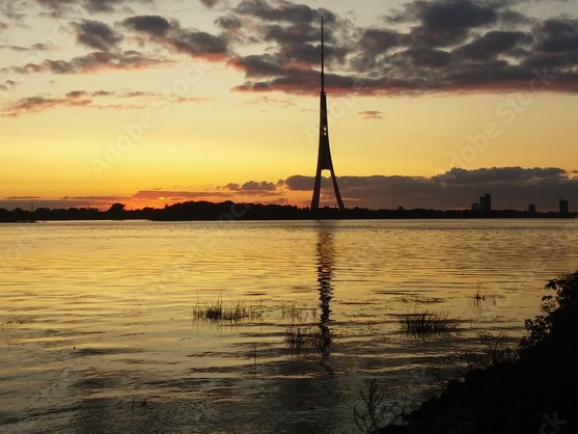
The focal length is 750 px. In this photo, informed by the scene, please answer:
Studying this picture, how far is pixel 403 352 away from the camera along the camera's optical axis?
25219mm

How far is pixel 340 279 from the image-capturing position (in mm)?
52901

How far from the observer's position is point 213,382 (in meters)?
21.2

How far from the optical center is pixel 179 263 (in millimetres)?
72458

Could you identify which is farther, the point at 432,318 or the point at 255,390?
the point at 432,318

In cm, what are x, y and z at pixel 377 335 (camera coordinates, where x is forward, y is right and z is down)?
(2862, 327, 442)

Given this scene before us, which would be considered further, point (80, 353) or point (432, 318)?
point (432, 318)

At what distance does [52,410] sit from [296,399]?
594cm

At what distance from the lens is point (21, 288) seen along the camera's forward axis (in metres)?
47.7

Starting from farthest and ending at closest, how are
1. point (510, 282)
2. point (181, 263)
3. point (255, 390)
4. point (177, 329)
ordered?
1. point (181, 263)
2. point (510, 282)
3. point (177, 329)
4. point (255, 390)

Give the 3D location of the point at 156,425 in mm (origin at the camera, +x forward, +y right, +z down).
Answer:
(16868, -2968, 4612)

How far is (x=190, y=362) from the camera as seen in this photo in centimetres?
2397

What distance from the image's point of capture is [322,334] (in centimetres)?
2872

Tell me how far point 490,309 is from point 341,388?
17726 millimetres

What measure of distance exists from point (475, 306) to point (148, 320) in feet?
51.6

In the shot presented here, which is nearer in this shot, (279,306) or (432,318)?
(432,318)

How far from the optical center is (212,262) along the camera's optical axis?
74.2 meters

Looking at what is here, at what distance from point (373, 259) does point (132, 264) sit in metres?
24.1

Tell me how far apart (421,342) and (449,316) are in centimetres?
677

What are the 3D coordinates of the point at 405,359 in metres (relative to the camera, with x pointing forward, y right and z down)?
(24.02, 3.60, 4.43)

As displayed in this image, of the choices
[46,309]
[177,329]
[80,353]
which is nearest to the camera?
[80,353]

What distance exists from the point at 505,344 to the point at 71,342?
604 inches

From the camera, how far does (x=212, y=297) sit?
41.6 meters
